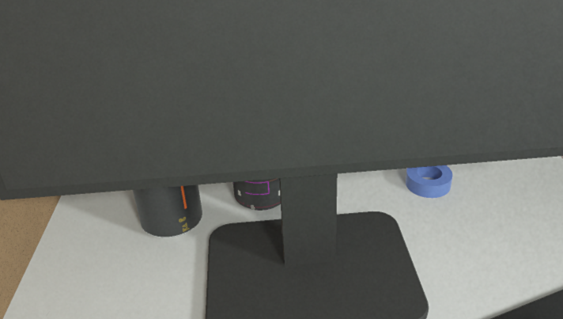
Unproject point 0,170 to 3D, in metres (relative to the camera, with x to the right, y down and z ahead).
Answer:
(-0.242, 0.010, 0.485)

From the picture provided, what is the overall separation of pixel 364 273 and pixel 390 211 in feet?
0.395

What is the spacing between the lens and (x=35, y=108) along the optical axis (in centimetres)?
45.5

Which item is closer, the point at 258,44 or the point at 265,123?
the point at 258,44

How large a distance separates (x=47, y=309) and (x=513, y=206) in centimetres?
54.0

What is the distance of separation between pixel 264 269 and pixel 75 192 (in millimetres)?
206

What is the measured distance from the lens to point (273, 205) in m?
0.677

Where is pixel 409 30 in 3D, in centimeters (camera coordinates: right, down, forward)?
(10.4, -10.4, 44.1)

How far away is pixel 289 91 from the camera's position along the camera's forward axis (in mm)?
463

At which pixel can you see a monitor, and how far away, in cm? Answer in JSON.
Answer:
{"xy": [289, 105], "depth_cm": 47.1}

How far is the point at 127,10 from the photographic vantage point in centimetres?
41.6

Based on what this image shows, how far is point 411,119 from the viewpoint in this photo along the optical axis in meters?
0.488

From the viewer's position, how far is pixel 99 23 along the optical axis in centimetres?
42.0

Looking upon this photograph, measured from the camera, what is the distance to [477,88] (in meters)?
0.475

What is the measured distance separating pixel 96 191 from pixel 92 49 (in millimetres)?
138

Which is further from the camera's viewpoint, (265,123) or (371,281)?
(371,281)

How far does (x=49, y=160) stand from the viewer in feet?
1.586

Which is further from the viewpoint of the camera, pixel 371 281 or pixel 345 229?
pixel 345 229
